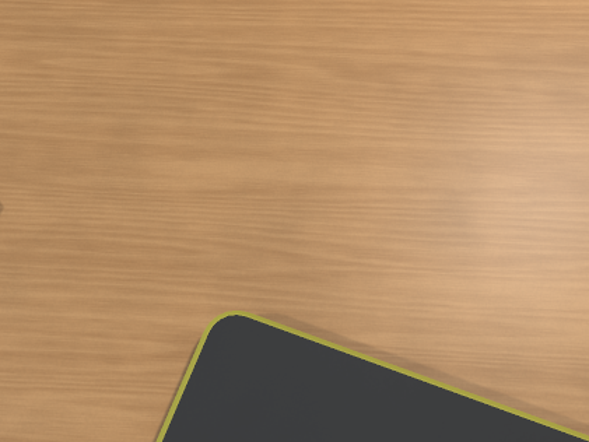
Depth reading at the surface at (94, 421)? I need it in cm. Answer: 20.9 centimeters
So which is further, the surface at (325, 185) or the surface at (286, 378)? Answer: the surface at (325, 185)
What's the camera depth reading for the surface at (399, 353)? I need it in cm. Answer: 21.8 centimeters
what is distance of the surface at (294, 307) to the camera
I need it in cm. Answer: 22.4 centimeters
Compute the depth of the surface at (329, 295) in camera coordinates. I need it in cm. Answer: 22.6 centimeters
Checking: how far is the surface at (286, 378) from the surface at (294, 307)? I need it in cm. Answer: 2.7 centimeters
